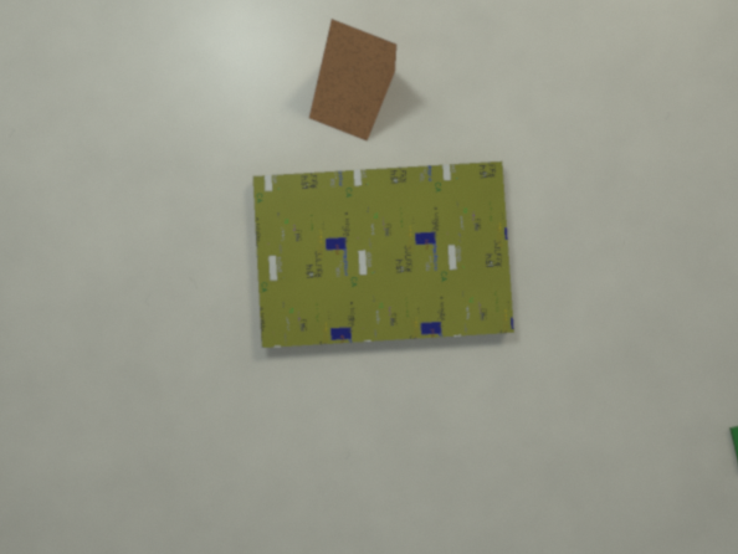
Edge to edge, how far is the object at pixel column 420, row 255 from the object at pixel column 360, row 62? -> about 2.2 centimetres
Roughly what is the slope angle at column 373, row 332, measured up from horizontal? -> about 0 deg
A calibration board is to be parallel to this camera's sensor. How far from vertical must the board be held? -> about 89 deg
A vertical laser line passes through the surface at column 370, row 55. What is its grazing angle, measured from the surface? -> about 44 deg
